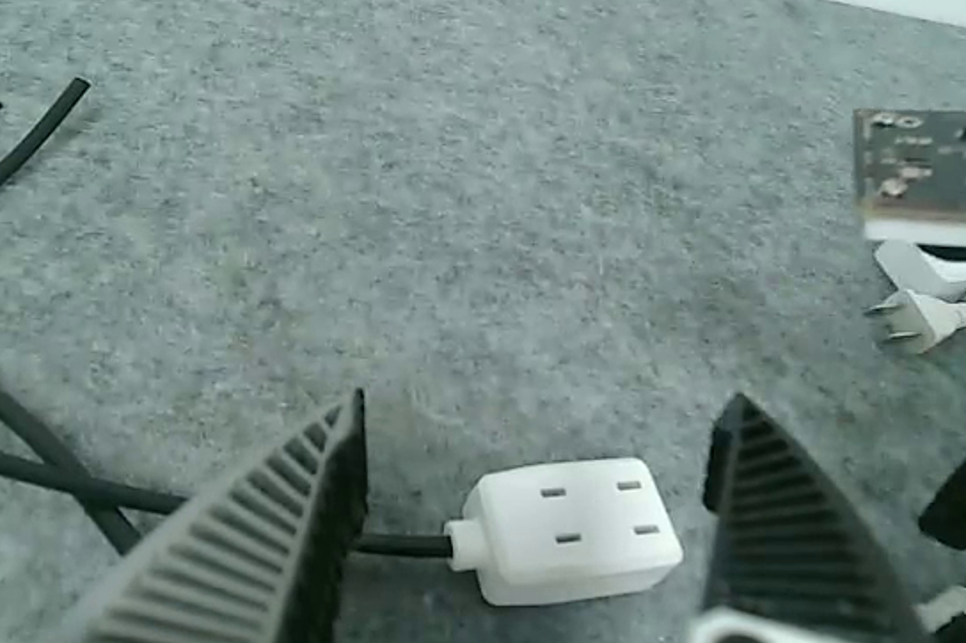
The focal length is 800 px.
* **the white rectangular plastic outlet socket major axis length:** 5 cm
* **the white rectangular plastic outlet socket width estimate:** 3 cm
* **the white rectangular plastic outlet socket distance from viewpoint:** 19 cm
